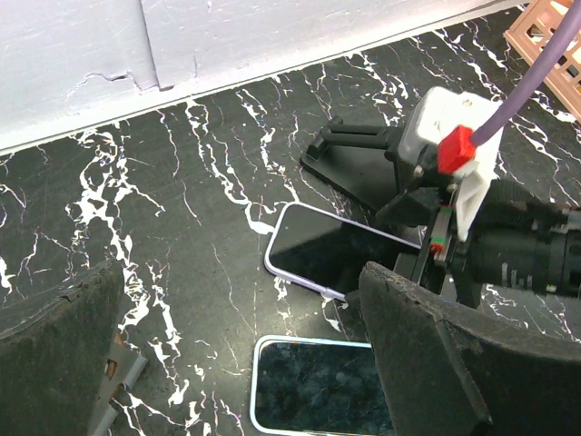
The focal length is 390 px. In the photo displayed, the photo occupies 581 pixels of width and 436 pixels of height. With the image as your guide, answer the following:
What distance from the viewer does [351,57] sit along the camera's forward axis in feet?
1.618

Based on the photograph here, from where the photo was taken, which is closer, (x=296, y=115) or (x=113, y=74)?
(x=113, y=74)

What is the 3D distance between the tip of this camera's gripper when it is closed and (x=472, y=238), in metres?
0.173

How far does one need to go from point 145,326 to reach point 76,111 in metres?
0.240

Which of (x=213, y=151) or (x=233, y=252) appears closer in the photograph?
(x=233, y=252)

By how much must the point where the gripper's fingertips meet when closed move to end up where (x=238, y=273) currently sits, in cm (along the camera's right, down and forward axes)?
(-3.0, 3.3, 21.5)

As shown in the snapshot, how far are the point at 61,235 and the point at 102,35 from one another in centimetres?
19.1

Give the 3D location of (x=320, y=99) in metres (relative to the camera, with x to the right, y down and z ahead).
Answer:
(0.033, -0.137, 0.460)

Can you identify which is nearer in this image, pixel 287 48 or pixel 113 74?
pixel 113 74

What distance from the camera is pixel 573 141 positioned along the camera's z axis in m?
0.486

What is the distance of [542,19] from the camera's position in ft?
1.641

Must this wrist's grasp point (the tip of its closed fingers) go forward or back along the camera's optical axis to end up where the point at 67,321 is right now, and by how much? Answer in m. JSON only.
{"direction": "back", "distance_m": 0.052}

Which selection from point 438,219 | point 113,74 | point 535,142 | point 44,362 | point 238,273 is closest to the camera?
point 44,362

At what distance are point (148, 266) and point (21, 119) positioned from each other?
20.7cm

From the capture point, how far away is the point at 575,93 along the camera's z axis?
49.5 cm

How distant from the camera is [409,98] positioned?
1.571 ft

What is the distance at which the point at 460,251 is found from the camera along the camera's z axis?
243 mm

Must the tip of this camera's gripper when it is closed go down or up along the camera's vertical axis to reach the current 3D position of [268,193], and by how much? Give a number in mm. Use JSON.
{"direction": "up", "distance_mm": 44}

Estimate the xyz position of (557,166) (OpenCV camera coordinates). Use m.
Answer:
(0.295, -0.057, 0.468)

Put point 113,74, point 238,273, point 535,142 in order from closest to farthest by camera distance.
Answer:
point 238,273, point 113,74, point 535,142

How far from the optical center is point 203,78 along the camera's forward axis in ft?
1.449

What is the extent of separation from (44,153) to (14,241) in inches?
3.87

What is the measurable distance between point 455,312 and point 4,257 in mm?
385

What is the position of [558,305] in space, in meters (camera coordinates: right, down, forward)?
(0.253, 0.083, 0.399)

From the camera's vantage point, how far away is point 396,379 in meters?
0.118

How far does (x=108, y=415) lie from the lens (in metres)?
0.286

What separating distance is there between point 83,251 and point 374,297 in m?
0.308
